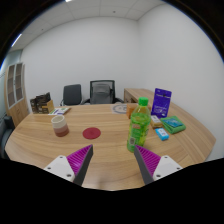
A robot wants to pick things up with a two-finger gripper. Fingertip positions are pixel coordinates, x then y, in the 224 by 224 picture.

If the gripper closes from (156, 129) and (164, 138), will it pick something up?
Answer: No

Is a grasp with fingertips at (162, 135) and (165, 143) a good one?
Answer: No

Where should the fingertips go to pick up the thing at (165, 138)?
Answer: [[159, 139], [168, 138]]

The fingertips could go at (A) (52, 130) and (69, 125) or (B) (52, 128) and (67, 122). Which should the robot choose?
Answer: B

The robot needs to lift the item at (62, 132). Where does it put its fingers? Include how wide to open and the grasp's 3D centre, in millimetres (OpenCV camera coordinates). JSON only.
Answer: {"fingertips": [[51, 126], [67, 121]], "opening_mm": 90, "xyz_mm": [-262, 63, 370]}

